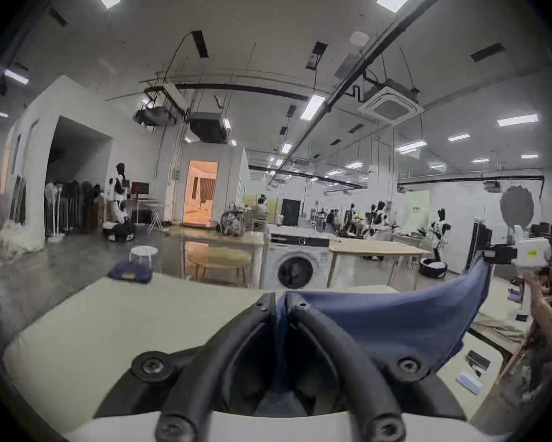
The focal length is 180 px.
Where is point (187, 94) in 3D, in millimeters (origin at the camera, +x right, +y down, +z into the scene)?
(-3128, -4412, 4577)

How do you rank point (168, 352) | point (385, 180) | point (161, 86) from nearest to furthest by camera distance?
1. point (168, 352)
2. point (161, 86)
3. point (385, 180)

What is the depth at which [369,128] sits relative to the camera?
6.69m

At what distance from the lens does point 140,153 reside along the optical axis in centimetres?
425.3

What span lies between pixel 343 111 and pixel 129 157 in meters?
7.90

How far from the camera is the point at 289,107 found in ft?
21.18

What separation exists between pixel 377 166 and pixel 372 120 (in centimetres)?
209.5

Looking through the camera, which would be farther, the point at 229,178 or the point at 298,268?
the point at 229,178

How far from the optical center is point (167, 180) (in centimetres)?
516.1

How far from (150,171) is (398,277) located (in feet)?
25.23

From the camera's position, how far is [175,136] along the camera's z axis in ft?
16.58

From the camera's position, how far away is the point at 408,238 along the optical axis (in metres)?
3.91

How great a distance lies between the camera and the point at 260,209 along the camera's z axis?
20.619ft

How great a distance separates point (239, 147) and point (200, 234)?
5.51 metres

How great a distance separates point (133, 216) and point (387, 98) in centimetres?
685.3

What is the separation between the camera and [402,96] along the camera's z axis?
201.2 cm

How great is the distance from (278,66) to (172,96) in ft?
10.43

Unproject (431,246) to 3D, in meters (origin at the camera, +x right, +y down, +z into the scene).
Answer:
(3.605, 0.619, 2.996)

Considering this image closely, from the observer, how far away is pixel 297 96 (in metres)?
3.44

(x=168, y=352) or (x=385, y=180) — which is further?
(x=385, y=180)

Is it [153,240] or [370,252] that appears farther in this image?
[153,240]

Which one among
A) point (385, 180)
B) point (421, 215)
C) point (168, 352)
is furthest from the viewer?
point (385, 180)

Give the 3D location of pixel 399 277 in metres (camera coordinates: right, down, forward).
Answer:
(2.536, 1.171, 2.923)
